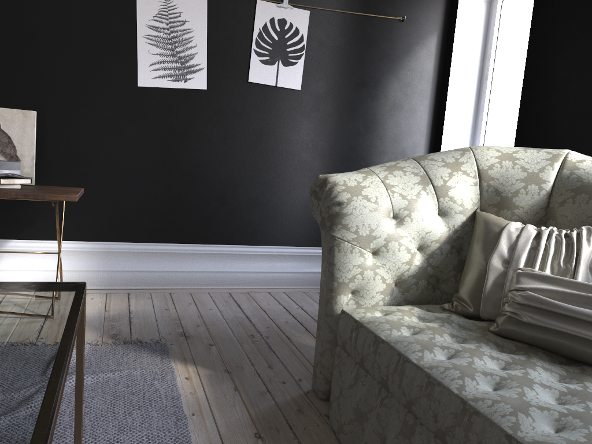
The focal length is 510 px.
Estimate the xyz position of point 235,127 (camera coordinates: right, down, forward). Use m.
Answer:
(-0.44, -0.76, 3.73)

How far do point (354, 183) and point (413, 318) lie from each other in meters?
0.62

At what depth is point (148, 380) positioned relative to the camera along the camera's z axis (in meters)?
2.19

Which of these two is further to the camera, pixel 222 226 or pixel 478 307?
pixel 222 226

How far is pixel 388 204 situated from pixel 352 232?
20 centimetres

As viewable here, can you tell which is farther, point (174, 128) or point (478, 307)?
point (174, 128)

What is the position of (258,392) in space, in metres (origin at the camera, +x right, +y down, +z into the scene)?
(-0.16, 0.68, 2.18)

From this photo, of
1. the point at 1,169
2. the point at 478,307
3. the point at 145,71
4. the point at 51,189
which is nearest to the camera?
the point at 478,307

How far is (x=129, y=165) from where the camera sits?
3535mm

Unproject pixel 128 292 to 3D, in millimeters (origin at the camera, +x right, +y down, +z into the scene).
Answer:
(-1163, 415, 3549)

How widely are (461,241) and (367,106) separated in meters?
2.09

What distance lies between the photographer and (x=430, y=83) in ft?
13.7

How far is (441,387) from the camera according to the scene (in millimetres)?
1396

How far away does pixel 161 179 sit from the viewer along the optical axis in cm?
362

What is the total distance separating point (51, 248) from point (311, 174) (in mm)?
1921

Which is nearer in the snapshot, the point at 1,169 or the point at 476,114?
the point at 1,169

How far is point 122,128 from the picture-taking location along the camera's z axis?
137 inches

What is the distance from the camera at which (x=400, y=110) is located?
13.6ft

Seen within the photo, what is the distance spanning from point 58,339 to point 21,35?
2839 mm

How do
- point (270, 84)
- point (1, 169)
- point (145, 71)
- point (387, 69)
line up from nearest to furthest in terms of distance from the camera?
point (1, 169) < point (145, 71) < point (270, 84) < point (387, 69)

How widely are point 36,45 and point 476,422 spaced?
3.32m

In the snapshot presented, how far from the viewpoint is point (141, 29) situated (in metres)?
3.42

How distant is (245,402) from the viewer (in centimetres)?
209
